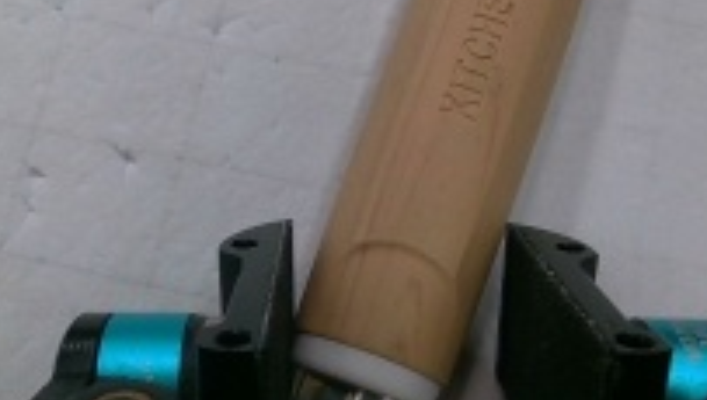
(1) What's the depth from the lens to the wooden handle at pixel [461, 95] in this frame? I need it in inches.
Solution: It's roughly 3.9 inches from the lens.
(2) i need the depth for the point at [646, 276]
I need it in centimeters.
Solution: 11.4 centimeters, roughly.
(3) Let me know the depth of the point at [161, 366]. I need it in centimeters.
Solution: About 7.2 centimeters from the camera.
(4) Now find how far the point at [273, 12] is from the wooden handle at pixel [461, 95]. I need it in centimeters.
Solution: The distance is about 3.9 centimeters.
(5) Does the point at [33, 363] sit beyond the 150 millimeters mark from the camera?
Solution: no
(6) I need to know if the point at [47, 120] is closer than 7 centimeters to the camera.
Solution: no
